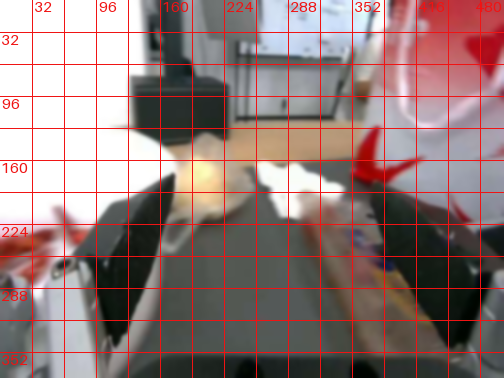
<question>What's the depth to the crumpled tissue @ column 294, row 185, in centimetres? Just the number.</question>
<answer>38.2</answer>
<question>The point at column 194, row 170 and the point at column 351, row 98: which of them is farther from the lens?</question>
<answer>point at column 351, row 98</answer>
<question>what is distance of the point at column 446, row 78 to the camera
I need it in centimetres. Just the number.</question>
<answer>29.6</answer>
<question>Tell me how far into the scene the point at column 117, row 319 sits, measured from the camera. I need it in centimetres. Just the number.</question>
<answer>8.0</answer>
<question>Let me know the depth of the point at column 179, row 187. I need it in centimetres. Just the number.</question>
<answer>31.5</answer>
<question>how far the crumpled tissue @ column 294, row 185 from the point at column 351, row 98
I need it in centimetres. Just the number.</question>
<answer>205.7</answer>
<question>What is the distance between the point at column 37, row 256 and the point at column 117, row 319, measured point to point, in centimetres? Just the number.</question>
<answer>22.3</answer>
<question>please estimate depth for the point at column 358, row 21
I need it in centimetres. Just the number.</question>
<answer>300.6</answer>
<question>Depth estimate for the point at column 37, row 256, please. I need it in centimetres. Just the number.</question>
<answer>23.5</answer>
